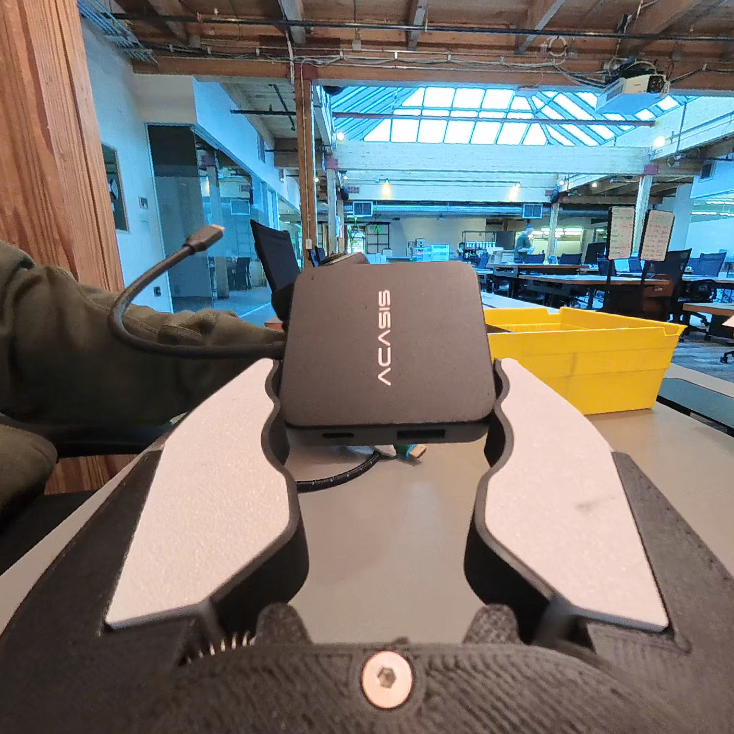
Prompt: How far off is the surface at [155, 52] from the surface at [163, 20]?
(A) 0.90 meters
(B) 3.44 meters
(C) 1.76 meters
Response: (A) 0.90 meters

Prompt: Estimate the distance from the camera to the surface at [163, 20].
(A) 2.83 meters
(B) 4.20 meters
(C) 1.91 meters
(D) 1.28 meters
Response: (B) 4.20 meters

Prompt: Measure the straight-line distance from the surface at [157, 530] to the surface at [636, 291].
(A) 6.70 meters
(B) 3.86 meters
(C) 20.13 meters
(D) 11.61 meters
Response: (B) 3.86 meters

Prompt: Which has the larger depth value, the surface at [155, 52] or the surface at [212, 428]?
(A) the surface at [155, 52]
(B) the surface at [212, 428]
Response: (A) the surface at [155, 52]

